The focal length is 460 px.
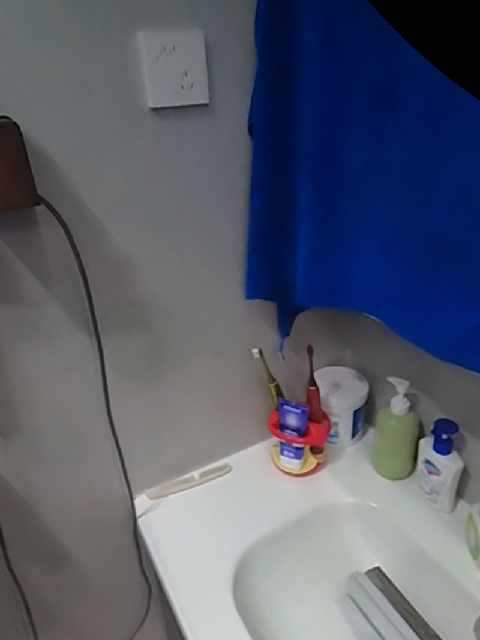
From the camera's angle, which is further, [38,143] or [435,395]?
[435,395]

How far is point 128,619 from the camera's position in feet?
2.982

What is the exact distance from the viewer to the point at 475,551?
26.27 inches

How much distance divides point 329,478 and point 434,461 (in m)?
0.196

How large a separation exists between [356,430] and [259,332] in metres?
0.274

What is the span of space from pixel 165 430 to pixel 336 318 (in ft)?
1.261

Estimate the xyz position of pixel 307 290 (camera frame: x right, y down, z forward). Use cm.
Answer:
(10.2, -4.5, 69.4)

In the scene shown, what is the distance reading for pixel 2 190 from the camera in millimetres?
476

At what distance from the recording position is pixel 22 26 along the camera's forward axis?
488 mm

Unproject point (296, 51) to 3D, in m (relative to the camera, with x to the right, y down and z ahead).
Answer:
(0.072, -0.340, 0.581)

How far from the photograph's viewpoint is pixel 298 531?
778 mm

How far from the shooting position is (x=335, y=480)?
0.855 meters

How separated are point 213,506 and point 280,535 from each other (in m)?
0.130

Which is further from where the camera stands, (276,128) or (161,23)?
(276,128)

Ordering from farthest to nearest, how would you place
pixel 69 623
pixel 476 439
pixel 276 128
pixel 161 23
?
1. pixel 69 623
2. pixel 476 439
3. pixel 276 128
4. pixel 161 23

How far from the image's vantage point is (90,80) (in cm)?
56.1

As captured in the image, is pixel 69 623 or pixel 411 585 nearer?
pixel 411 585

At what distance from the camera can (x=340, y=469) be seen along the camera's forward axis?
87.3cm

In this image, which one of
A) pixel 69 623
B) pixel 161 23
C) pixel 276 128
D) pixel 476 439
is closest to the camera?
pixel 161 23

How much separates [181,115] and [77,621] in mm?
923

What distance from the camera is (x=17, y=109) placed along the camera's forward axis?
1.759ft

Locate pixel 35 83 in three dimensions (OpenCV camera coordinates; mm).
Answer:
(-238, -274, 531)

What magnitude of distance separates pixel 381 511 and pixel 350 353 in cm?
29.8
